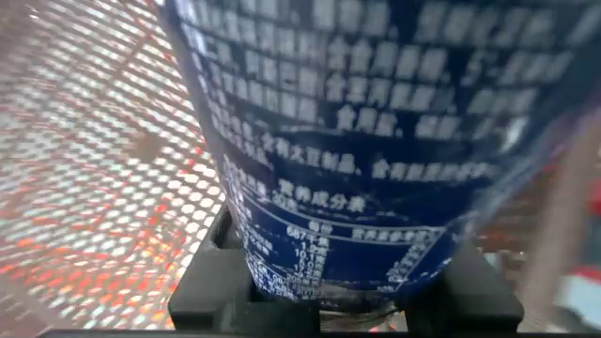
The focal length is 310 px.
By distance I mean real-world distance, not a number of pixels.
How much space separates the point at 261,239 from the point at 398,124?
0.118ft

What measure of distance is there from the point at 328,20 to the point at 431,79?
0.49 inches

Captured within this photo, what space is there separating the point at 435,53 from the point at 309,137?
17 millimetres

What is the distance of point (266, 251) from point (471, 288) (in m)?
0.05

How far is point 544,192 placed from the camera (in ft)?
0.52

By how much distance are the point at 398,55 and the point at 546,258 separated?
0.16m

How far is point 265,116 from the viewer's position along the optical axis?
4.0 cm

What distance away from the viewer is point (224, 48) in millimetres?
36

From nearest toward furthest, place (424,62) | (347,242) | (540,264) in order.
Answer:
(424,62) < (347,242) < (540,264)

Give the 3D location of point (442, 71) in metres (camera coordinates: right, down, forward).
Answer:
(0.015, -0.010, 0.032)

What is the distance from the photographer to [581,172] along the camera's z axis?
5.97 inches

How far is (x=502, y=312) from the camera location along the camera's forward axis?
70mm

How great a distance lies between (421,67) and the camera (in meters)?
0.03

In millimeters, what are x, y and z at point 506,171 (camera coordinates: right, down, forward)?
(29, 0, 43)

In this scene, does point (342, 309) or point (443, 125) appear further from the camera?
point (342, 309)

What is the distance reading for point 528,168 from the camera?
0.04 meters

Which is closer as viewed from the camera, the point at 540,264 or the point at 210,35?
the point at 210,35

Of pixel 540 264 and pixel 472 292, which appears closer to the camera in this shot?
pixel 472 292

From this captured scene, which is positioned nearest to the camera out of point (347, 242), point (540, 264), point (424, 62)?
point (424, 62)

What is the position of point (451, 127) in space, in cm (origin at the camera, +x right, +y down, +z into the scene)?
(1.8, -0.5, 3.6)

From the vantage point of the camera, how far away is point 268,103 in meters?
0.04

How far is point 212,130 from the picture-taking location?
4.9 centimetres
